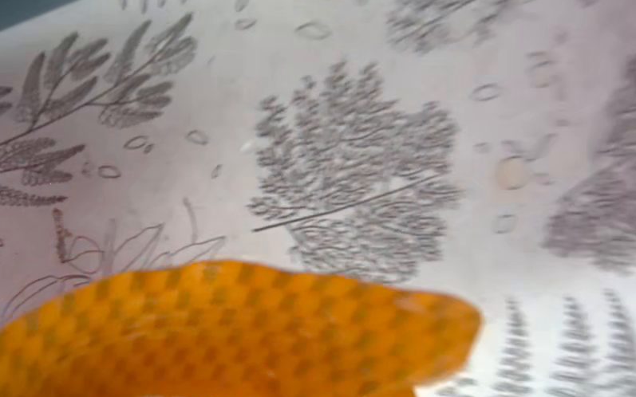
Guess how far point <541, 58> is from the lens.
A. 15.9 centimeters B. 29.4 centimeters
A. 15.9 centimeters
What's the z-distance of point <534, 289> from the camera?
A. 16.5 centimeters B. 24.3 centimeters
A. 16.5 centimeters
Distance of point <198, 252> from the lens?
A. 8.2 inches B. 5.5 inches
B. 5.5 inches
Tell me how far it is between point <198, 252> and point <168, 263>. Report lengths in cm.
0.8 centimeters
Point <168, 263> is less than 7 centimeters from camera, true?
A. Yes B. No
B. No
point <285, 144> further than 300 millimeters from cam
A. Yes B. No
B. No
